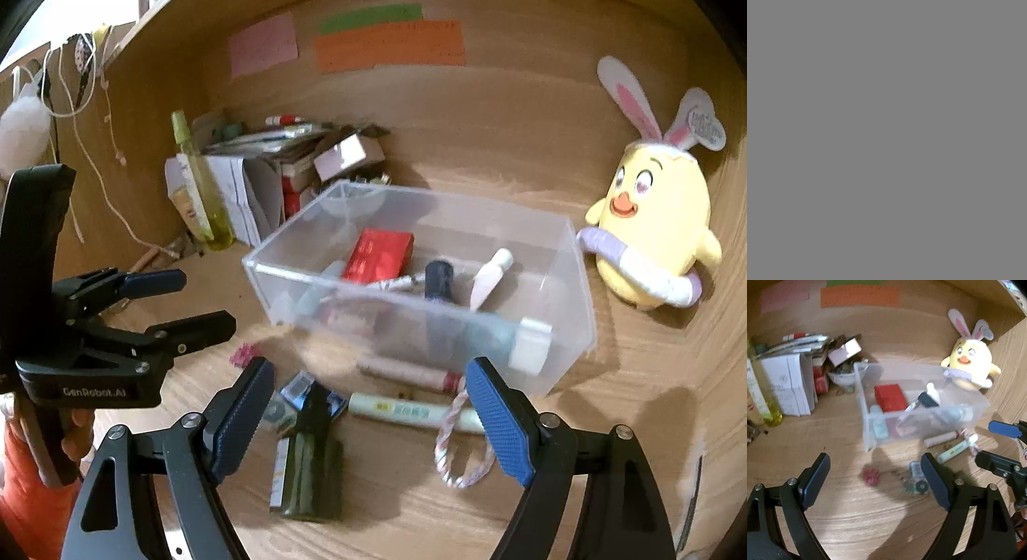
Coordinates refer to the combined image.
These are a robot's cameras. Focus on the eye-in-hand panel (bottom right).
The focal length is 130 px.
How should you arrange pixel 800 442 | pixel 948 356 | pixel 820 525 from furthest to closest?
pixel 948 356 > pixel 800 442 > pixel 820 525

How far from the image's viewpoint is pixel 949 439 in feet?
0.741

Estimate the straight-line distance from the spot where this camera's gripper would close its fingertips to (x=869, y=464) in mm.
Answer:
68

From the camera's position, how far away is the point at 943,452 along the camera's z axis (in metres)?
0.200

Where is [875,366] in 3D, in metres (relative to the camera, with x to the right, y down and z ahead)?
(-0.022, -0.114, 0.265)

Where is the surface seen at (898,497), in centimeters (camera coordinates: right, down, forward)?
(1.7, 10.4, 15.6)

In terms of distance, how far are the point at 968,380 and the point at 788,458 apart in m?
0.458

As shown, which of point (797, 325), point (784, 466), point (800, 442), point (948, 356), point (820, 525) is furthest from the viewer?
point (948, 356)

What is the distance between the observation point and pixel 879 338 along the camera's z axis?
32.2cm

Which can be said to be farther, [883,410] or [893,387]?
[893,387]

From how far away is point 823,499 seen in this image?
0.139m

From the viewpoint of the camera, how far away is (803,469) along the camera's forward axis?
163mm

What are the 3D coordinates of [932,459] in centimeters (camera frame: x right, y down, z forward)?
(3.8, 3.2, 10.1)

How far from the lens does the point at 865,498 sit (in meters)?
0.151

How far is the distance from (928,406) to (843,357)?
21.2 cm

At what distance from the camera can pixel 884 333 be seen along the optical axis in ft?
1.031

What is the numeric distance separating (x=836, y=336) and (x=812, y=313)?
100 millimetres

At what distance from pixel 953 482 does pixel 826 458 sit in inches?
3.82

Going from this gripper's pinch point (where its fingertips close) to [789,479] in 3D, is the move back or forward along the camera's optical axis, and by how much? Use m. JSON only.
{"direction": "back", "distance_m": 0.067}

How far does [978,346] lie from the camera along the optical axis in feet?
0.927

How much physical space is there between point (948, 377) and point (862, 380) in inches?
9.28

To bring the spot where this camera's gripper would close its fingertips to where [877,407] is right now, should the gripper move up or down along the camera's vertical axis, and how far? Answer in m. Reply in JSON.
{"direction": "up", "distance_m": 0.057}

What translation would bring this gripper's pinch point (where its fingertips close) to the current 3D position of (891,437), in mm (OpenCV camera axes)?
(18, -8, 69)

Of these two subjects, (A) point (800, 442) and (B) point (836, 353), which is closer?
(A) point (800, 442)

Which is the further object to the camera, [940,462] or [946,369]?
[946,369]

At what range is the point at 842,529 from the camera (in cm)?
11.5

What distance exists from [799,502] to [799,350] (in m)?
0.229
